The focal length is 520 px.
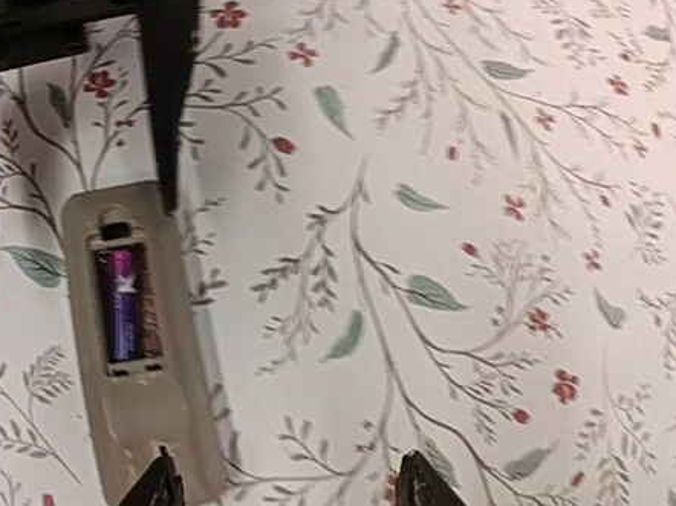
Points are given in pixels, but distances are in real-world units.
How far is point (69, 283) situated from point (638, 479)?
0.293 metres

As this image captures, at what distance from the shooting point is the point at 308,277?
0.223 metres

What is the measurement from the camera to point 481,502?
0.214 metres

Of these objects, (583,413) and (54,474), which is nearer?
(54,474)

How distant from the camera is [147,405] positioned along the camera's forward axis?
0.175 m

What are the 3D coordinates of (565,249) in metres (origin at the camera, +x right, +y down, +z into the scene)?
(0.119, 0.000, 0.256)

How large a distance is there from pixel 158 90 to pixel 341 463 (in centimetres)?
16.1

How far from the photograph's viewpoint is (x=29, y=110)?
8.41 inches

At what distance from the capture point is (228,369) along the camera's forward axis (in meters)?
0.206

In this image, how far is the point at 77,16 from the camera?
147mm

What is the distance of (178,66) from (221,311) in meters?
0.102

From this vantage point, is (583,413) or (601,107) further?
(601,107)

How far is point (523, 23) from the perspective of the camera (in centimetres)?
29.4

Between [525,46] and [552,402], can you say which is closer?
[552,402]

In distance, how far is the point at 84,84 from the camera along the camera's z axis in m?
0.223

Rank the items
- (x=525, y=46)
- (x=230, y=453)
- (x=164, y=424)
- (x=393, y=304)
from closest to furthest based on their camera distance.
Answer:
1. (x=164, y=424)
2. (x=230, y=453)
3. (x=393, y=304)
4. (x=525, y=46)

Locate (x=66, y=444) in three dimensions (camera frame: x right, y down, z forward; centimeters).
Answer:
(-10.8, 8.1, 18.3)

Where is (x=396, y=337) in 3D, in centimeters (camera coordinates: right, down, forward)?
(2.6, 3.7, 22.5)

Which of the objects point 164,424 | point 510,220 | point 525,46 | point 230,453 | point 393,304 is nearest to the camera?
point 164,424

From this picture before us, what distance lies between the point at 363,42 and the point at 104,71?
13.6 centimetres

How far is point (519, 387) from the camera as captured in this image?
9.10 inches

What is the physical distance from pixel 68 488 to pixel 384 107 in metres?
0.228

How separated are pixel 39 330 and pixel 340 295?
0.427 feet
